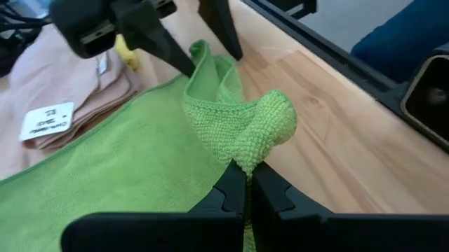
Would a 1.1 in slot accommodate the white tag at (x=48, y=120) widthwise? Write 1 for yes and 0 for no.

0

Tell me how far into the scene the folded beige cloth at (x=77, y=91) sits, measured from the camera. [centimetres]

It's 23.9 cm away.

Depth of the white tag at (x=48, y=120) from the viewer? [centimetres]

Maybe 22.3 cm.

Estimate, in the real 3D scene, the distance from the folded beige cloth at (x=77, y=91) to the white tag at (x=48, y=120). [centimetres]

Just about 4.0 cm.

